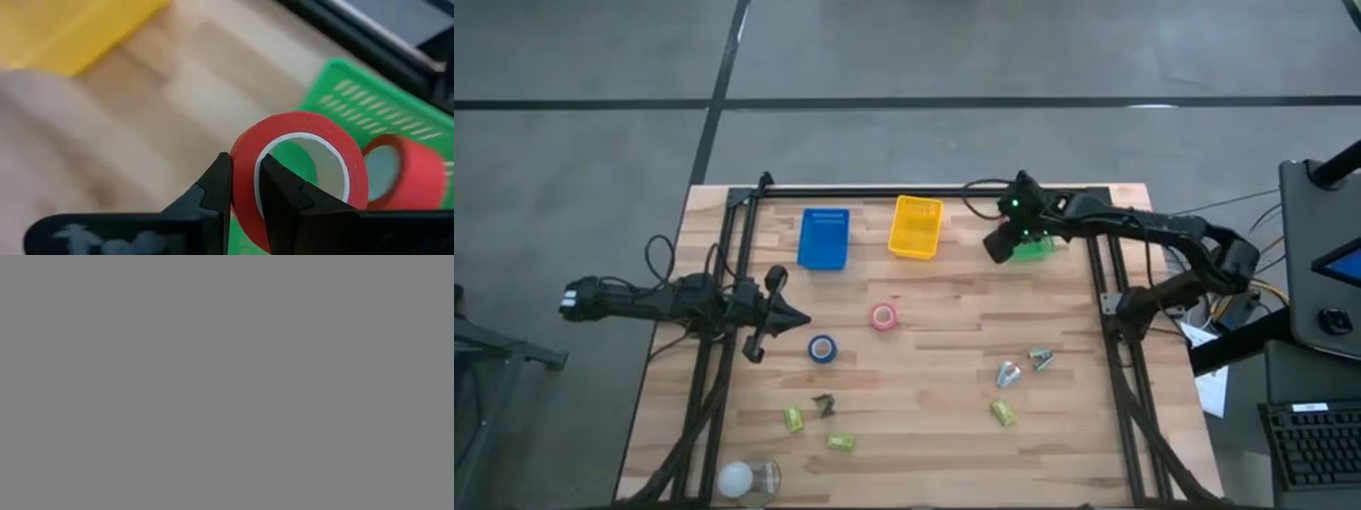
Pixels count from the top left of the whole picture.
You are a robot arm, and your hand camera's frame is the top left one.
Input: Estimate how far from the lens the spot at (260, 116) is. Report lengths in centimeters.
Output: Close to 20.7 cm.
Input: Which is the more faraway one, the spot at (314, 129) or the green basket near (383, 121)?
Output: My answer is the green basket near (383, 121).
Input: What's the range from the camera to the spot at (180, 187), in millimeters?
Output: Depth: 197 mm.
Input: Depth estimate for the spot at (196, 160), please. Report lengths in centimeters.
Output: The depth is 20.1 cm.
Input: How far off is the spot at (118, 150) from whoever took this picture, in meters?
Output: Looks like 0.203 m.
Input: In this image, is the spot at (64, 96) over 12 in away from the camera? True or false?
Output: False
